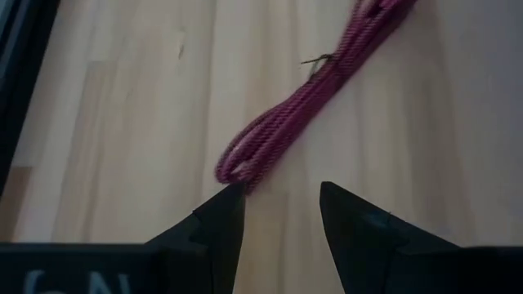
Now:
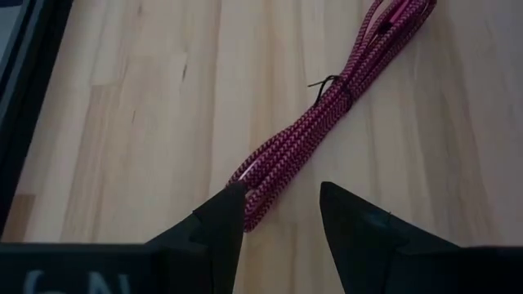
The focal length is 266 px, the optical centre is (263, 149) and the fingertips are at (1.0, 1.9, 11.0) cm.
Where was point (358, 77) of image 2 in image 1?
[350, 57]
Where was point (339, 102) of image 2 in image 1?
[331, 80]
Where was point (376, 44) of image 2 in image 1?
[367, 26]
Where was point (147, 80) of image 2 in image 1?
[144, 58]
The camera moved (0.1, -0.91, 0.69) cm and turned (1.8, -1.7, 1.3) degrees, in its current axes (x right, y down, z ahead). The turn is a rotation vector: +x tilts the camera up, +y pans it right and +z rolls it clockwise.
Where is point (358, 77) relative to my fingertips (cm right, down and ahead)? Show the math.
Match in image 1: (350, 57)
Lens distortion: small, but the shift is too small to rely on once the turn is undone
Estimated depth ≈ 14.1 cm
Right of the camera = (x − centre x) × depth ÷ focal length = (358 − 263) × 14.1 ÷ 266 = 5.0 cm
Down from the camera = (y − centre y) × depth ÷ focal length = (77 − 149) × 14.1 ÷ 266 = -3.8 cm
Offset = (right, down, depth) − fingertips = (5.0, -3.8, 14.1) − (1.0, 1.9, 11.0) = (4.0, -5.7, 3.1) cm
Would closing now pinch that exact spot? no
